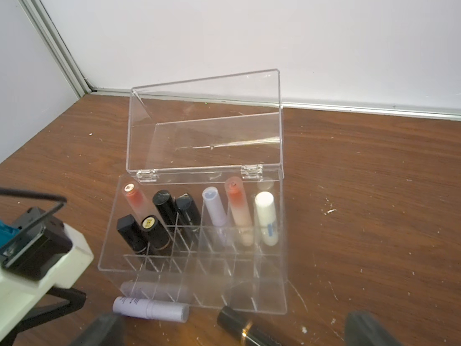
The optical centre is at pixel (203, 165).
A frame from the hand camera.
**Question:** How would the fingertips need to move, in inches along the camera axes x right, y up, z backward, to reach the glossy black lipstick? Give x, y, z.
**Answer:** (1.4, -3.8, -6.3)

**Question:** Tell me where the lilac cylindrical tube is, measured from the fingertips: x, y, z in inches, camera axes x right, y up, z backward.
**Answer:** (-2.8, -3.6, -7.9)

